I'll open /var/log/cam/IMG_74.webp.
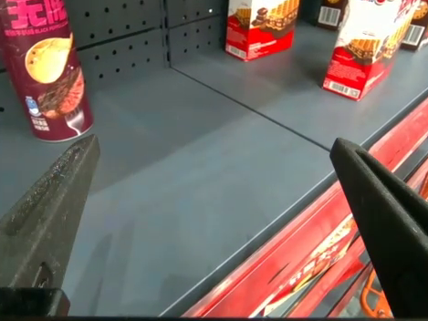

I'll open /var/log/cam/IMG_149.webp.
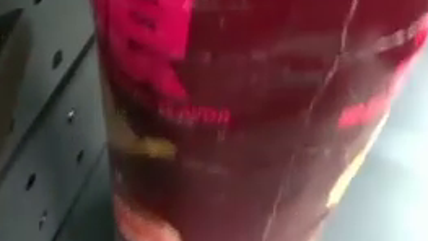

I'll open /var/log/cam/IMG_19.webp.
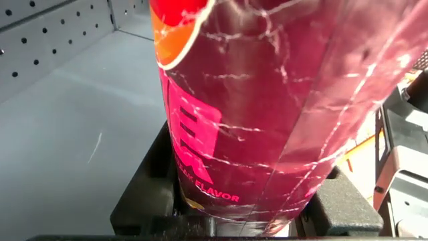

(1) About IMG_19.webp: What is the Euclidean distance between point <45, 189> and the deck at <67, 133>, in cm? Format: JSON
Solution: {"result_cm": 5}
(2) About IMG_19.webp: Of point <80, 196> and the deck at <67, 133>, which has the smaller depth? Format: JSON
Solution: {"result": "point <80, 196>"}
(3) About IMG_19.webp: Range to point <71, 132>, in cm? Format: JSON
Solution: {"result_cm": 18}
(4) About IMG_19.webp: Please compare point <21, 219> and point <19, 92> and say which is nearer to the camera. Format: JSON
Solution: {"result": "point <21, 219>"}
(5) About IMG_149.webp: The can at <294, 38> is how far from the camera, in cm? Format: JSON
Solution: {"result_cm": 7}
